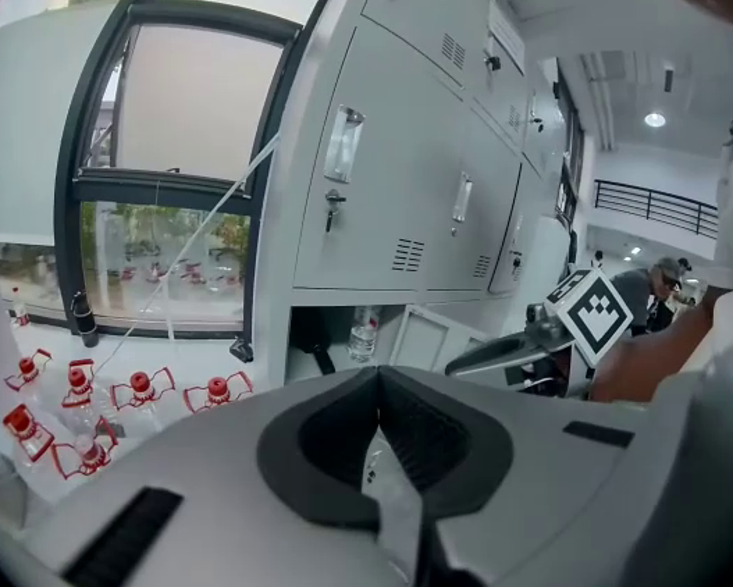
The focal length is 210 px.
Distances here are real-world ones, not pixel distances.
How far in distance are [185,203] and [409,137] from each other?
3.098 feet

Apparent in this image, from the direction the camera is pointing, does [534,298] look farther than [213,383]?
Yes

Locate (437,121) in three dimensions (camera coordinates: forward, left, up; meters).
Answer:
(0.310, -0.136, 0.325)

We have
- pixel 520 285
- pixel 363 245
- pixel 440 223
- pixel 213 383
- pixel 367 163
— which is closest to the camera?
pixel 367 163

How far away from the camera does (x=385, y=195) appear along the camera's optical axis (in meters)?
0.33

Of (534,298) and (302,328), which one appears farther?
(534,298)

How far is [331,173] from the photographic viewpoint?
26.9 centimetres

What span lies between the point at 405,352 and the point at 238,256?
947 millimetres

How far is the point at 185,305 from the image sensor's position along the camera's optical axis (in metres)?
0.92

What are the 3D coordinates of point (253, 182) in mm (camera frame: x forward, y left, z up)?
(765, 491, 466)

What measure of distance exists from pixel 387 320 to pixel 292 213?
0.37 meters

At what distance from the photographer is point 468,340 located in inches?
15.58

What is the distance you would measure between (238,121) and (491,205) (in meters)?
1.08

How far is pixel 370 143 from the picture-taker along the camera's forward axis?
27.6 centimetres

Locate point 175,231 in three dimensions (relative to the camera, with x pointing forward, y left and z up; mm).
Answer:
(743, 878, 259)

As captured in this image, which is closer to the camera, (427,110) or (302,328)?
(427,110)

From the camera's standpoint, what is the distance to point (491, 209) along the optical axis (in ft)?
1.61

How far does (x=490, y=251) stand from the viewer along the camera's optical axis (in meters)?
0.56

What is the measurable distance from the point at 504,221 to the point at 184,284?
1.42 metres

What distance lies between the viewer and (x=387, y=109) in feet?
0.85

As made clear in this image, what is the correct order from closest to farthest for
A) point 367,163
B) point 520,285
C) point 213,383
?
1. point 367,163
2. point 213,383
3. point 520,285

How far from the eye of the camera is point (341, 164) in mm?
270

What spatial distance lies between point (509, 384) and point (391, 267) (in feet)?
0.90
